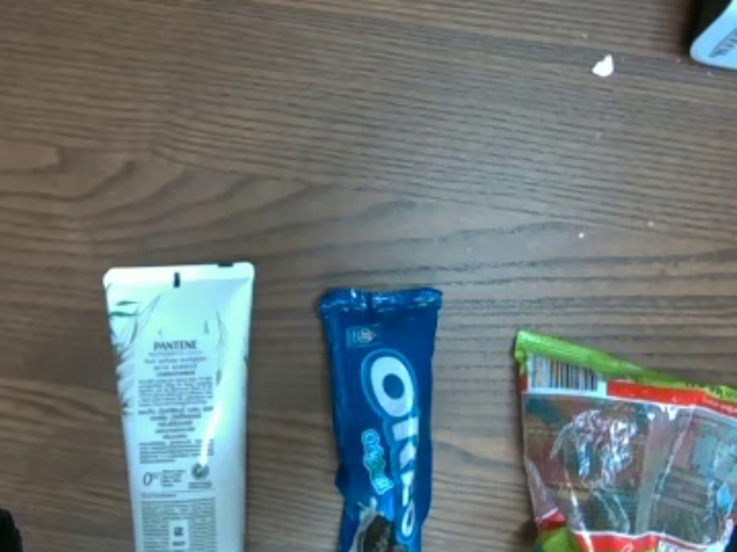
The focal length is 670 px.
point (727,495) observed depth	32.8 cm
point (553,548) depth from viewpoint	32.2 cm
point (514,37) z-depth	36.0 cm
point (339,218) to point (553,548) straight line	19.9 cm
